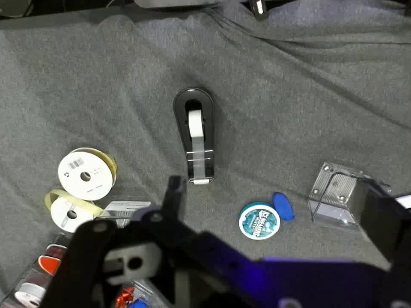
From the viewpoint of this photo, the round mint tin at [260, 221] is 596 millimetres away.
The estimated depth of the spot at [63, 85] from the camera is 537 millimetres.
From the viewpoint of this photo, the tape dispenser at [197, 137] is 511 millimetres away.
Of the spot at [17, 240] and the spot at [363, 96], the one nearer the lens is the spot at [363, 96].
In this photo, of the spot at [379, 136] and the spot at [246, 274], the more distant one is the spot at [379, 136].
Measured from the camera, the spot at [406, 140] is 543 millimetres away.
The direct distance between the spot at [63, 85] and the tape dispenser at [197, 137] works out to 244 millimetres.
